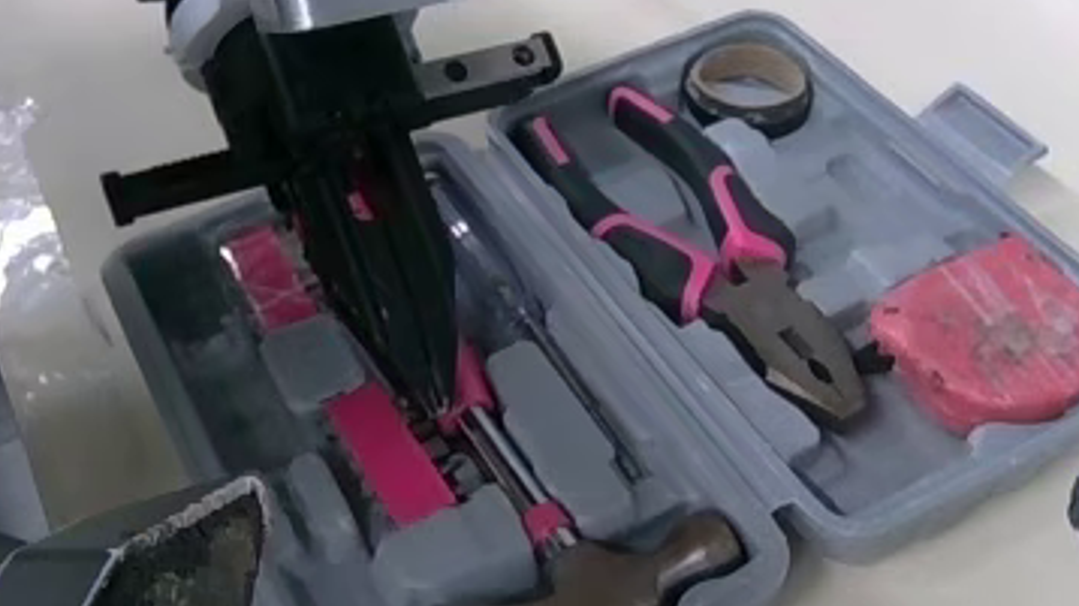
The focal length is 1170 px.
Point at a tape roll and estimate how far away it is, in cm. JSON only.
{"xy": [754, 82], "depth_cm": 39.0}
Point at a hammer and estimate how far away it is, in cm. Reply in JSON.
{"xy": [601, 595], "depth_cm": 26.8}
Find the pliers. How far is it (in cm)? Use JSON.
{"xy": [733, 290], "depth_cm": 32.8}
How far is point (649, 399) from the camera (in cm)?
30.6
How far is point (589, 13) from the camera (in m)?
0.439
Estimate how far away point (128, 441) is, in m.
0.329
